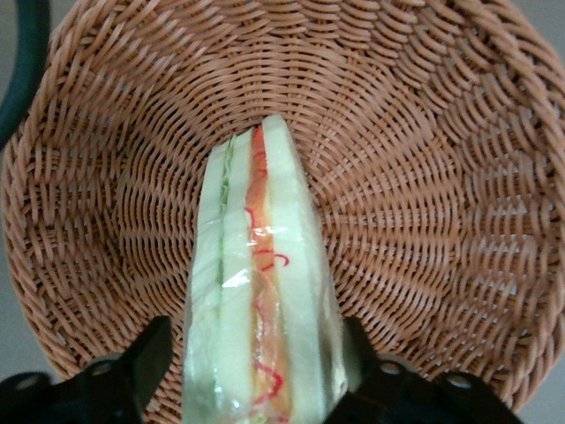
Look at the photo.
delta depth the spot at pixel (366, 251) vs the orange-red filling near (265, 291), in cm? A rough figure will do. Tell me briefly. 8 cm, approximately.
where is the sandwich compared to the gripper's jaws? the sandwich is between the two black jaws, over the basket.
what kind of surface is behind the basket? a plain grey surface
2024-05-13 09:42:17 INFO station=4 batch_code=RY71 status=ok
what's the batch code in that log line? RY71
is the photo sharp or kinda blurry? it's a bit soft and grainy, especially around the dark gripper parts.
How far is the spot at pixel (85, 15) from where the picture was taken, in cm? A rough figure will do. Answer in a sentence. I'd say 16 cm.
